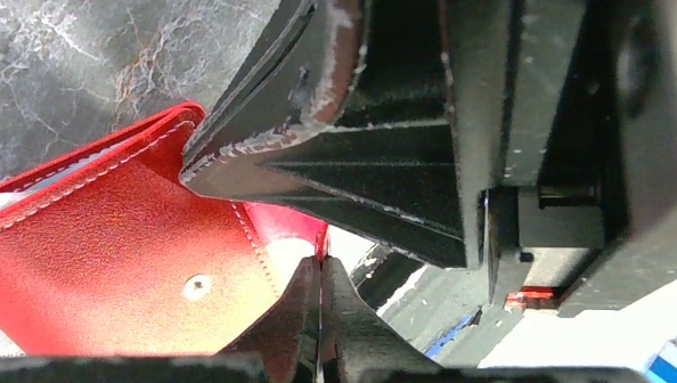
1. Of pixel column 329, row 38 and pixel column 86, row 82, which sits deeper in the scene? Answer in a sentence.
As for pixel column 329, row 38 and pixel column 86, row 82, the farther away is pixel column 86, row 82.
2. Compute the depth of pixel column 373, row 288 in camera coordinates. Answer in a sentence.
Measured from the camera, pixel column 373, row 288 is 23.5 centimeters away.
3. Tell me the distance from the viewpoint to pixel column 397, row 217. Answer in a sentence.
The distance from the camera to pixel column 397, row 217 comes out to 11.9 centimeters.
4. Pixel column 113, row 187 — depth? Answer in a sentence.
Along the camera's viewing axis, pixel column 113, row 187 is 12.7 centimeters out.
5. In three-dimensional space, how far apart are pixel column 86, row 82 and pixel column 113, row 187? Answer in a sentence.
As the crow flies, pixel column 86, row 82 to pixel column 113, row 187 is 2.9 centimeters.
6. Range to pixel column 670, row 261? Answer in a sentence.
The range from the camera to pixel column 670, row 261 is 5.5 centimeters.
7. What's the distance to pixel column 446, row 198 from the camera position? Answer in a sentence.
Pixel column 446, row 198 sits 9.7 centimeters from the camera.
